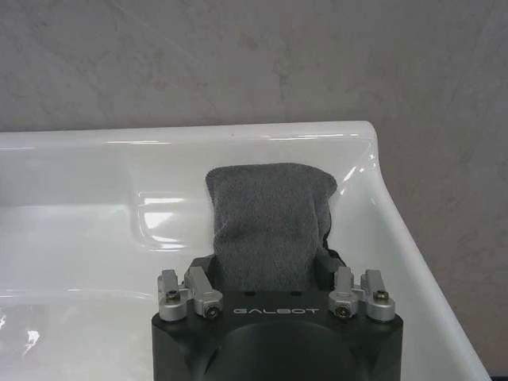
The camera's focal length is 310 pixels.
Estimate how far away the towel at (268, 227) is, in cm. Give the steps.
Real size ≈ 8.4 cm
Opposite edges: (213, 227), (330, 227)
Size in pixels = 330 − 213 = 117 px
Depth = focal length × real size ÷ size in pixels = 310 × 8.4 ÷ 117 = 22.3 cm
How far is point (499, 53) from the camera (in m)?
0.25
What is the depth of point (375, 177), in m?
0.25
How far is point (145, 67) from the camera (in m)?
0.24
